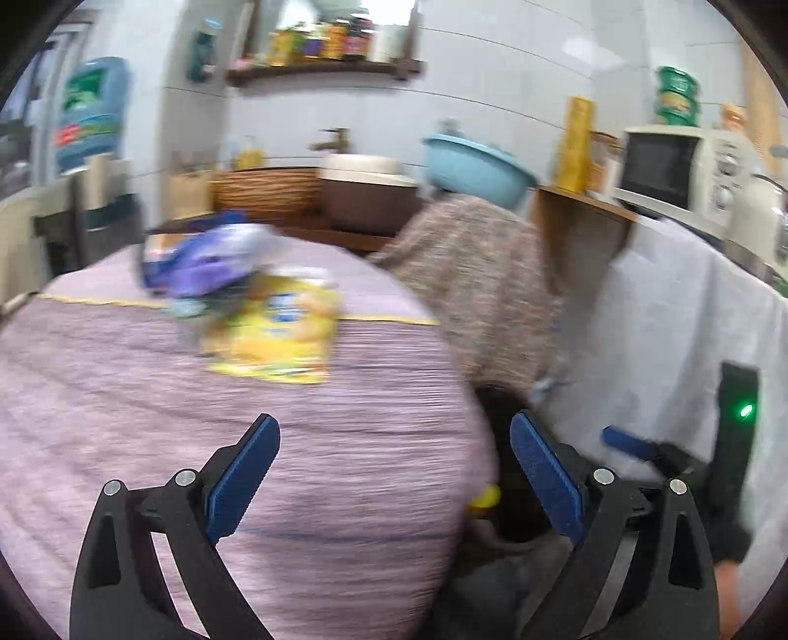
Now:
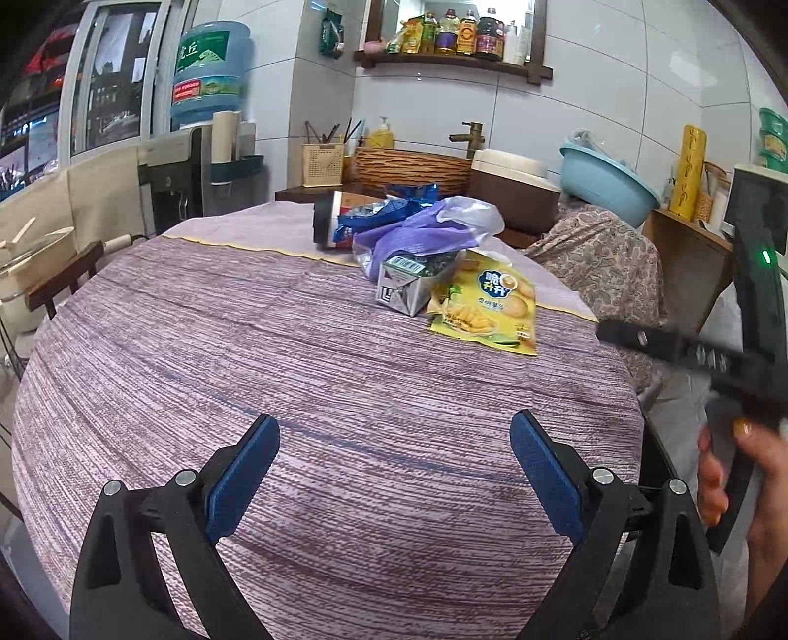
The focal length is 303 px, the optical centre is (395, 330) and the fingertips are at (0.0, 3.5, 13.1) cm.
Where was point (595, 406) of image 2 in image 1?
[393, 436]
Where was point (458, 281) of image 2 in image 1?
[245, 312]
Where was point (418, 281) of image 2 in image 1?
[200, 321]
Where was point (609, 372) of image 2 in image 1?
[430, 387]
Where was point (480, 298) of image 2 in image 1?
[263, 327]
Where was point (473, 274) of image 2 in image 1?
[256, 302]
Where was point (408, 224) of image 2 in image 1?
[186, 264]
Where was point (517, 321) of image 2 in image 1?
[305, 346]
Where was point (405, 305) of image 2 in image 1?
[196, 347]
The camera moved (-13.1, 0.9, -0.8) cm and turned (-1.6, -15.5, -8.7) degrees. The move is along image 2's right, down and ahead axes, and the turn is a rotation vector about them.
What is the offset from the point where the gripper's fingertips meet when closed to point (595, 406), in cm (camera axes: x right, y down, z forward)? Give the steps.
Same point in image 1: (393, 436)
Lens distortion: too large to triangulate
Depth: about 21.6 cm
Right of the camera: about 17.4 cm
Down from the camera: about 6.6 cm
Offset = (right, down, depth) - fingertips = (17.4, 6.6, 21.6) - (0.0, 3.5, 13.1) = (17.4, 3.1, 8.5) cm
Is that point where the fingertips would close? no
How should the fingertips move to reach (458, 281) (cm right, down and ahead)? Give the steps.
Same point in image 1: (245, 312)
Lens distortion: too large to triangulate
Depth: about 30.8 cm
Right of the camera: about 6.6 cm
Down from the camera: about -5.0 cm
Offset = (right, down, depth) - fingertips = (6.6, -5.0, 30.8) - (0.0, 3.5, 13.1) = (6.6, -8.5, 17.7) cm
Is that point where the fingertips would close? no
